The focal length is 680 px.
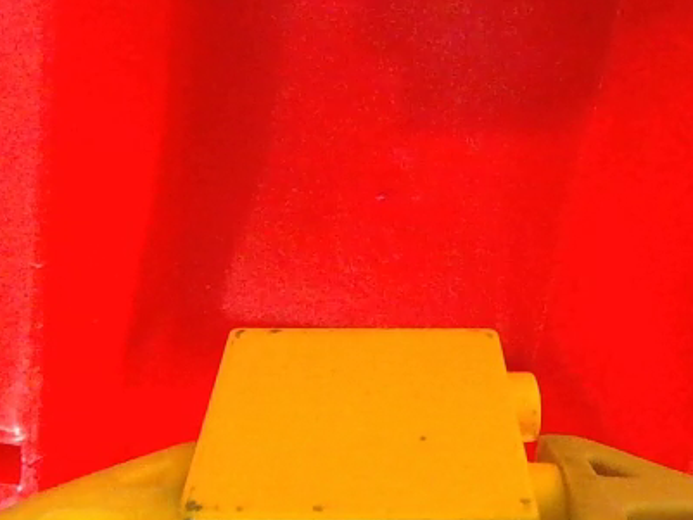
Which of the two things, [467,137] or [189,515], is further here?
[467,137]

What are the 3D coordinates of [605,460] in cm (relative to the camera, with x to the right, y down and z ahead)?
(3.1, 2.4, 8.2)

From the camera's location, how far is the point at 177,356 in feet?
0.601

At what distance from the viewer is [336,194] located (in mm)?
170

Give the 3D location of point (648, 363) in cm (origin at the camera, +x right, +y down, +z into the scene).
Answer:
(5.5, 1.9, 12.3)

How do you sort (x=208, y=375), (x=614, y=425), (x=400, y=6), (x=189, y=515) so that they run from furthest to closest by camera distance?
1. (x=208, y=375)
2. (x=400, y=6)
3. (x=614, y=425)
4. (x=189, y=515)

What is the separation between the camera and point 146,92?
0.129 m

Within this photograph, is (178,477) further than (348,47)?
No

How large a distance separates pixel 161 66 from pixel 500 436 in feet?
0.331

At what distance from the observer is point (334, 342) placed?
9.0 centimetres

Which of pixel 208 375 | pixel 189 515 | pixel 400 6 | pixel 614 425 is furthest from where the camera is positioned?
pixel 208 375

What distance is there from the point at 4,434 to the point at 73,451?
0.065 ft

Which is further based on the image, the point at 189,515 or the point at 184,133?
the point at 184,133

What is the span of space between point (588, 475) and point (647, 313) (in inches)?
2.23

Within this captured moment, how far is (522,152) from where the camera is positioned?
16.5cm

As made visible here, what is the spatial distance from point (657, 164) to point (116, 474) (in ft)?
0.352

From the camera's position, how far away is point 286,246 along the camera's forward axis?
0.573ft

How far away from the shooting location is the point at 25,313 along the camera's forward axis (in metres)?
0.098

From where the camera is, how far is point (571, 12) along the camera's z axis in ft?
0.509

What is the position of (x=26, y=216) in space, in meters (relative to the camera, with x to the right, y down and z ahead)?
(-0.044, -0.006, 0.094)

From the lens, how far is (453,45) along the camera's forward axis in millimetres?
158

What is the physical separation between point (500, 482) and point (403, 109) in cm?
10.9
